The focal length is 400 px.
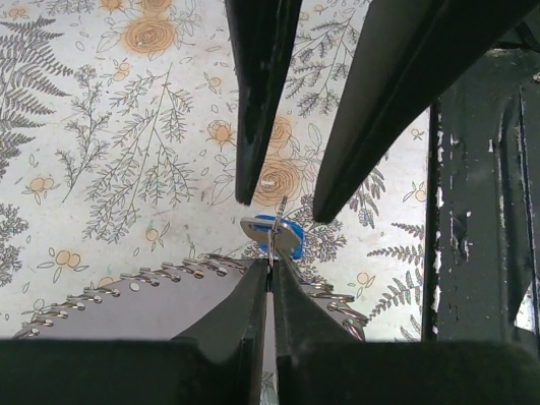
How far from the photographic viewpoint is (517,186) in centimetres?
26.8

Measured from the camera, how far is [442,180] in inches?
10.72

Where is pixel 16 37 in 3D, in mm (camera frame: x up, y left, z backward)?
(138, 211, -336)

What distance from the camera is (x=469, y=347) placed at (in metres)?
0.03

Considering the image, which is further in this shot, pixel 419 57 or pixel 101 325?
pixel 101 325

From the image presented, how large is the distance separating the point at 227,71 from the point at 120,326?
222mm

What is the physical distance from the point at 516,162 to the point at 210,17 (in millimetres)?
268

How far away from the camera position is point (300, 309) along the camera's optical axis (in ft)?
0.31

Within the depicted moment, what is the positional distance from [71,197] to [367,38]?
0.24m

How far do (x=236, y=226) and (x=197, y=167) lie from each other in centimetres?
5.3

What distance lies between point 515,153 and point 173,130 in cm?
24.7

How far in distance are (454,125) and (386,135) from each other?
0.767 ft

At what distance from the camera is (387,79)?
79 mm

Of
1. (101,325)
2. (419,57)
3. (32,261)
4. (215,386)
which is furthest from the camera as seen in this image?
(32,261)

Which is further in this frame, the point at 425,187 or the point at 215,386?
the point at 425,187

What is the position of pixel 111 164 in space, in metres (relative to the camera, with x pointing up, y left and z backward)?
(0.027, 0.113, -0.283)

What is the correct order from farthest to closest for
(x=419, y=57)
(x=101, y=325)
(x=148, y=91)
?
(x=148, y=91) → (x=101, y=325) → (x=419, y=57)

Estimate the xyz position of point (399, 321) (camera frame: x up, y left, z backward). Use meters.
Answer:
(-0.071, -0.078, -0.234)

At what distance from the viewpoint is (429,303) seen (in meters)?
0.24

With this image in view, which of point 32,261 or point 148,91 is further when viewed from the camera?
point 148,91

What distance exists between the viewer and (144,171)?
0.28 meters

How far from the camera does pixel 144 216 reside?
26.6 cm

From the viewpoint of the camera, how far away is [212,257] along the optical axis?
246mm
